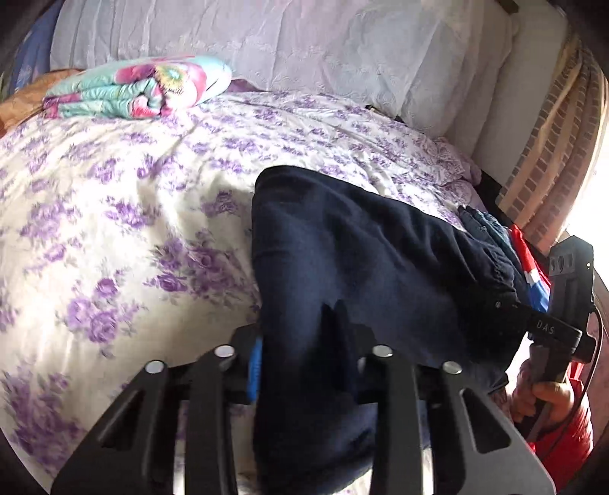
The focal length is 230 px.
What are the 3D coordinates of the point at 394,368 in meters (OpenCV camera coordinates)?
(0.030, 0.039, 0.066)

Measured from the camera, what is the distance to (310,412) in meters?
0.083

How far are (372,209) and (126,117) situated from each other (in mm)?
455

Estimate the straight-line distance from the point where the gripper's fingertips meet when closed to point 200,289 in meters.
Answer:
0.068

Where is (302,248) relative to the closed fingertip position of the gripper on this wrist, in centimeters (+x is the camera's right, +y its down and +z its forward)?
(0.0, -3.6, 1.9)

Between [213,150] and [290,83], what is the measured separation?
52.7cm

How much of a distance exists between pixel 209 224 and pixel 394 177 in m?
0.466

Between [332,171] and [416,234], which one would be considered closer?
[416,234]

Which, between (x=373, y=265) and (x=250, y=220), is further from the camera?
(x=250, y=220)

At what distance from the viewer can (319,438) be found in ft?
0.241

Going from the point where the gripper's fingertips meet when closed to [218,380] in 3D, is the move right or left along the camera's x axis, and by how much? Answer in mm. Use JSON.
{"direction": "left", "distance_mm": 26}

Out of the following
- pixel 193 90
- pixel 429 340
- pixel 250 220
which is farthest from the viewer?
pixel 193 90

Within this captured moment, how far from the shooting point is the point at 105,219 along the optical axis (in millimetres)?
143

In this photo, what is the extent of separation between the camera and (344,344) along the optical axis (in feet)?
0.286

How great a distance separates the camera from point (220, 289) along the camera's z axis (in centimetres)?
14.8

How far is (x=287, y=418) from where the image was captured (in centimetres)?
7.9

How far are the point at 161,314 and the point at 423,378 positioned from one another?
0.459 feet

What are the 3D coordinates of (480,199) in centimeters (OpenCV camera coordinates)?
(66.3, -18.8, 67.2)

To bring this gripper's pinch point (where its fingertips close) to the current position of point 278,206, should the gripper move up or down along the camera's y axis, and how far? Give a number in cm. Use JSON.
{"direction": "up", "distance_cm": 6.8}

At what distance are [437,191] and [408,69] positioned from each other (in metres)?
0.444

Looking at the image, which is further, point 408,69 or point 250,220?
point 408,69

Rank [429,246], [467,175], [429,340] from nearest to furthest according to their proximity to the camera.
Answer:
1. [429,340]
2. [429,246]
3. [467,175]

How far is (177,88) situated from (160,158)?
8.04 inches

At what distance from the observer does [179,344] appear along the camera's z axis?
11.2 centimetres

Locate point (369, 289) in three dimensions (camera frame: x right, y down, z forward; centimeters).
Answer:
(4.6, 2.7, 15.3)

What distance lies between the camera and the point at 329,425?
80 millimetres

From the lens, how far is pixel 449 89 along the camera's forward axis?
60.3 cm
